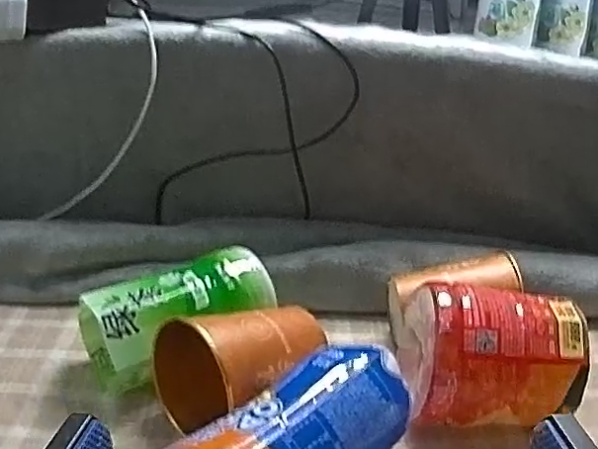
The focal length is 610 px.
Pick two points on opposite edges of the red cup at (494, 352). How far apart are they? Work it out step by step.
Actual size ≈ 7.5 cm
Opposite edges: (493, 424), (495, 288)
Size in the image = √((495 − 493)² + (424 − 288)²) = 136 px
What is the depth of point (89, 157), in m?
0.445
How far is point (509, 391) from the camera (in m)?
0.309
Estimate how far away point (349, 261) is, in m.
0.443
